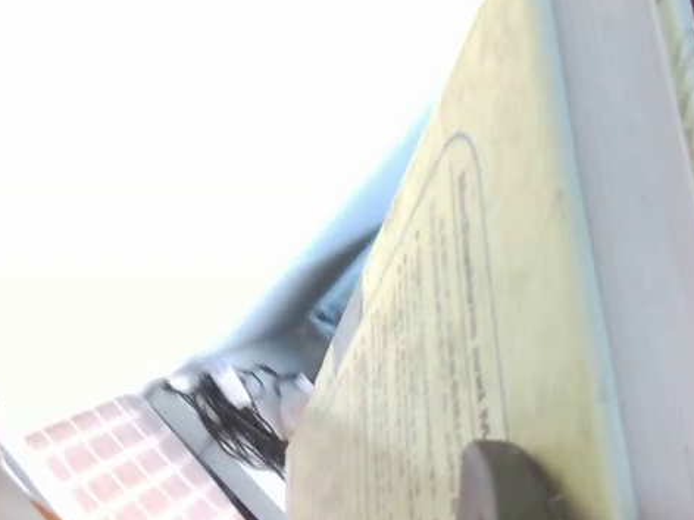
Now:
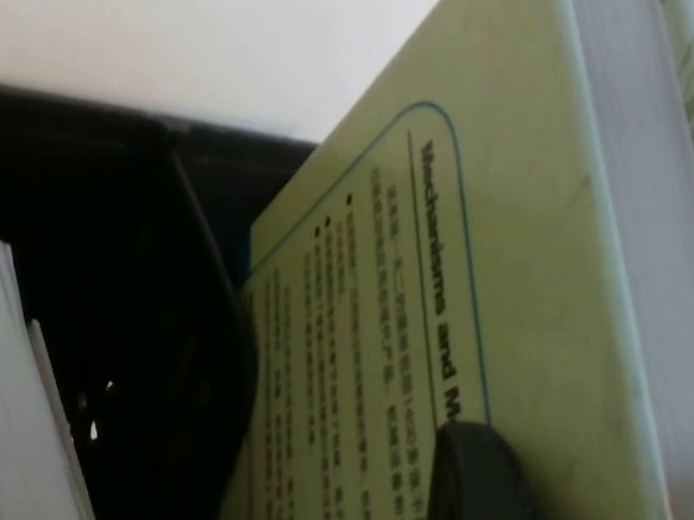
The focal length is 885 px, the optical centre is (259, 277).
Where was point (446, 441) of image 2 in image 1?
on the gripper
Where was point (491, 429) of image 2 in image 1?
on the gripper
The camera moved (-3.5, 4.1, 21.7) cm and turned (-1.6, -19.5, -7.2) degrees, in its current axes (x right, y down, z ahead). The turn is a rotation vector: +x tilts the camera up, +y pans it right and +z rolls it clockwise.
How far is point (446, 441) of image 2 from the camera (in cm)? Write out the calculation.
Same point in image 1: it moves with the camera, so can't triangulate
Estimated depth ≈ 10.9 cm
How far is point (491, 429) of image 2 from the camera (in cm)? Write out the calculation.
Same point in image 1: it moves with the camera, so can't triangulate
Estimated depth ≈ 11.3 cm
